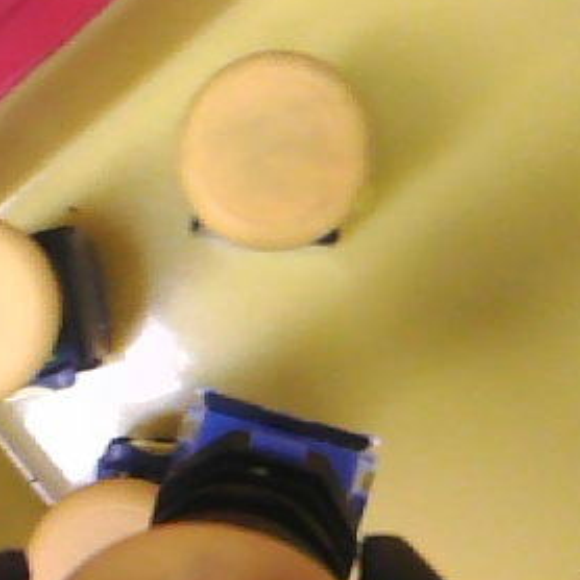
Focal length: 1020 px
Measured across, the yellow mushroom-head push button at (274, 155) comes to 4 cm.
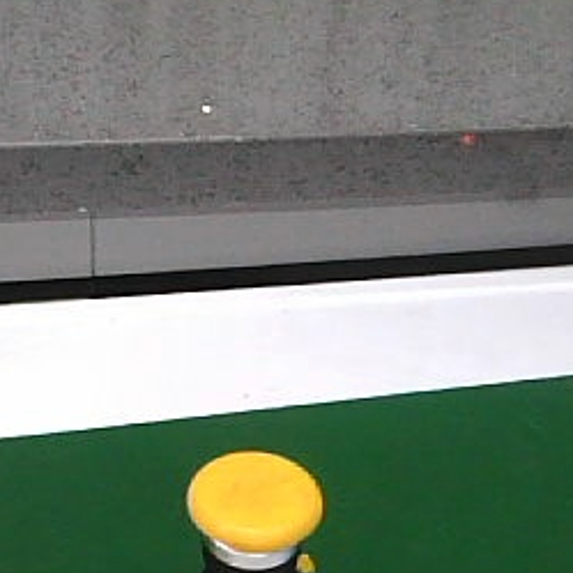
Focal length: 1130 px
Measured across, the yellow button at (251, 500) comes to 4 cm.
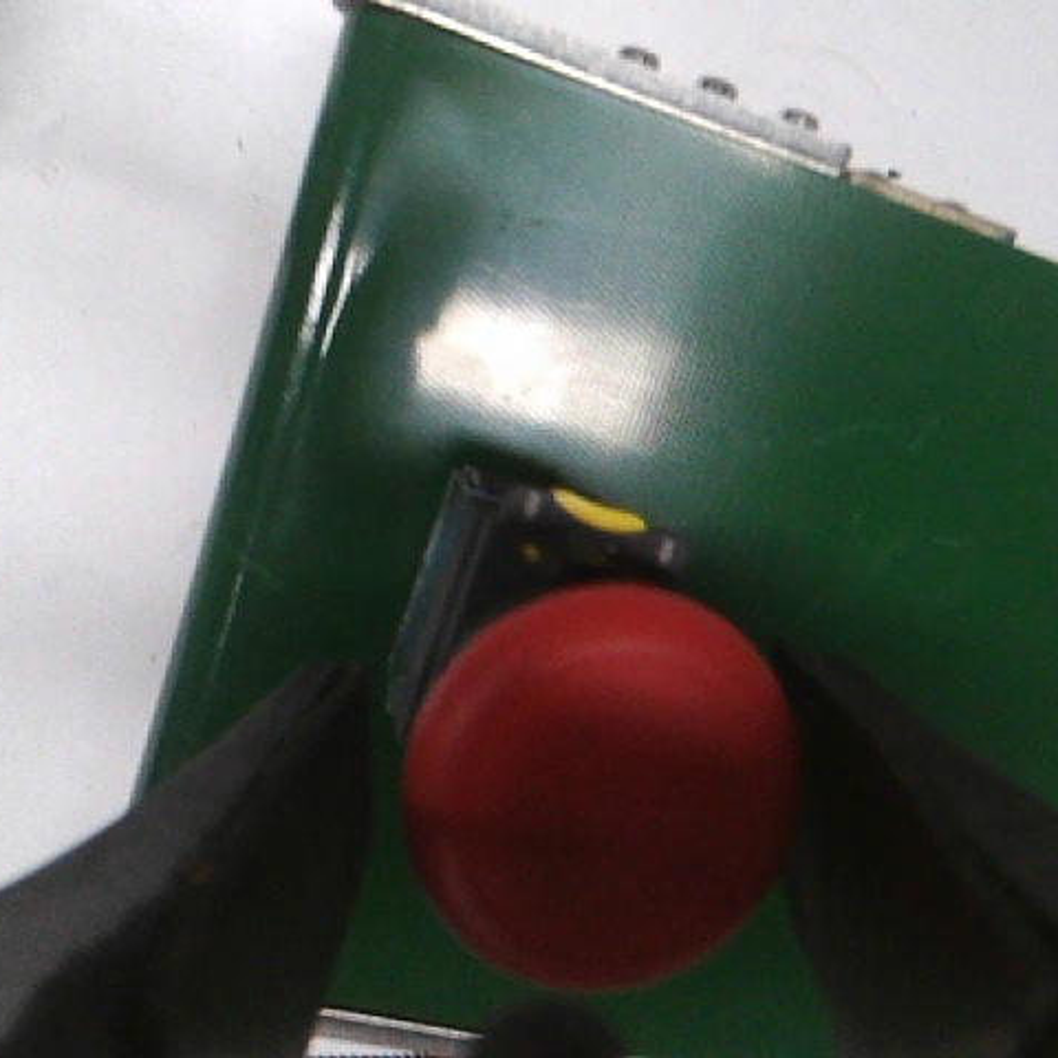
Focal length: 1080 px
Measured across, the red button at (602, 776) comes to 4 cm.
